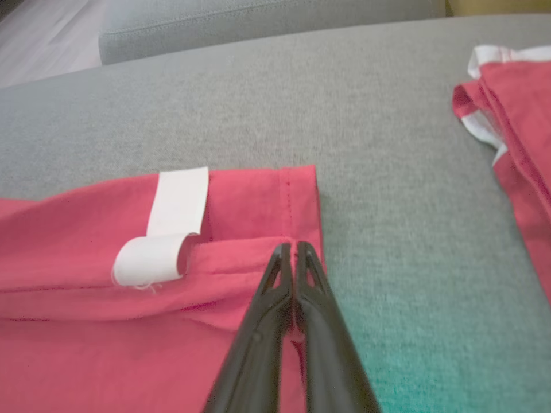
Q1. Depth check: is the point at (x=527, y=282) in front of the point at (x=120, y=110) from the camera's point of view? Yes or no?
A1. Yes.

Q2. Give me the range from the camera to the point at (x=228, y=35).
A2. Roughly 42.5 cm from the viewpoint.

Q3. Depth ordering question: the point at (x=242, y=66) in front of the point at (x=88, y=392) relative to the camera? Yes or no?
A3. No.

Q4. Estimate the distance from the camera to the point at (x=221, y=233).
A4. That's 12.9 cm.

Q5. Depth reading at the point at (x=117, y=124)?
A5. Around 21.5 cm.

